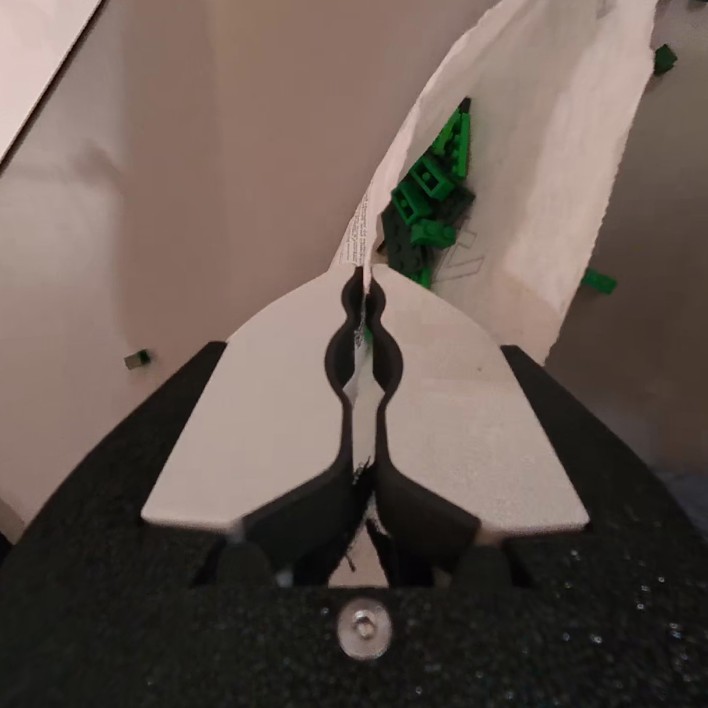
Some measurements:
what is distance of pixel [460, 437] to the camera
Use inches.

Estimated at 3.1 in.

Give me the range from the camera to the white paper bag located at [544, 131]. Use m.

Approximately 0.134 m.

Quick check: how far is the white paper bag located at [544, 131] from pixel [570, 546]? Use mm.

Around 120 mm.

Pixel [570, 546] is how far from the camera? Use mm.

It's 64 mm away.

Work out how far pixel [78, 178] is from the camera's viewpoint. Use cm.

Roughly 25.7 cm.

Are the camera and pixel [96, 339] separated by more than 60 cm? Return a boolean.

false

